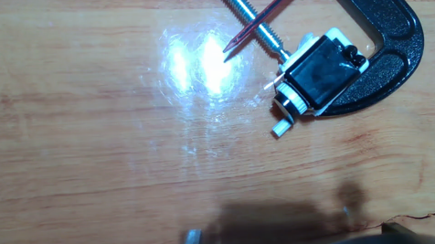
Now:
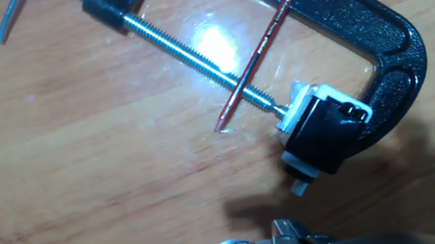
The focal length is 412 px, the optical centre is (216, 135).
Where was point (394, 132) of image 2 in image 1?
[376, 110]
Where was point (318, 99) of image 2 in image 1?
[327, 38]
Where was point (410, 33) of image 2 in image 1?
[415, 26]
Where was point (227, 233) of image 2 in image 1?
[201, 156]
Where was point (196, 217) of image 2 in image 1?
[177, 133]
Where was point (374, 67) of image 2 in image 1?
[375, 46]
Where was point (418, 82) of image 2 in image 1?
[409, 70]
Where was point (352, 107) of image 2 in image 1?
[354, 50]
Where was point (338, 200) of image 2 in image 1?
[309, 156]
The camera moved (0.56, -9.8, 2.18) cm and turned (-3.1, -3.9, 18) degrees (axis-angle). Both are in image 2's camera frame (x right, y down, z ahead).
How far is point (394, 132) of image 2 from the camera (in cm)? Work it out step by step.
Match in image 1: (376, 110)
Lens distortion: small
With the camera's turn undone = (376, 110) rotated by (3.1, 3.9, -18) degrees = (390, 32)
Shift in y = 32 − 132 = -100 px
Pixels from centre = 32 − 135 = -103 px
Depth = (focal length × move down − pixels from centre × move ahead) / shift = (412 × (-9.8) − (-103) × 2.18) / (-100) = (-4037.6 − (-224.54)) / (-100) = -3813.06 / (-100) = 38.1 cm
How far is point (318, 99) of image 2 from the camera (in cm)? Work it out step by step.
Match in image 1: (327, 38)
Lens distortion: small
With the camera's turn undone = (327, 38) rotated by (3.1, 3.9, -18) degrees = (319, -23)
Shift in y = -23 − 99 = -122 px
Pixels from centre = -23 − 135 = -158 px
Depth = (focal length × move down − pixels from centre × move ahead) / shift = (412 × (-9.8) − (-158) × 2.18) / (-122) = (-4037.6 − (-344.44)) / (-122) = -3693.16 / (-122) = 30.3 cm
